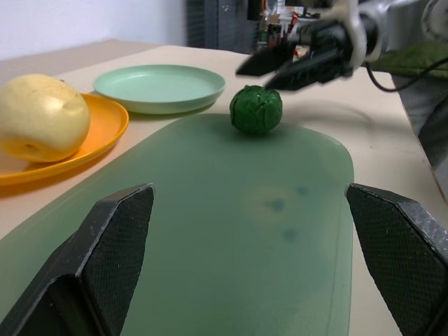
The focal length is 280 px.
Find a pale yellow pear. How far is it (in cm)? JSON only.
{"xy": [44, 115], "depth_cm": 21.4}
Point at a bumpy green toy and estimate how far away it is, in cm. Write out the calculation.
Location: (255, 106)
Edges: (230, 110), (281, 110)
Size in pixels = 281 - 230 = 51 px
Actual size ~ 5.3 cm
Distance = focal length * actual size / size in pixels = 280 * 5.3 / 51 = 29.1 cm
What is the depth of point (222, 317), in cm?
13.3
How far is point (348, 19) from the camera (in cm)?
26.9
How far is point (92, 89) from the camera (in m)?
0.445
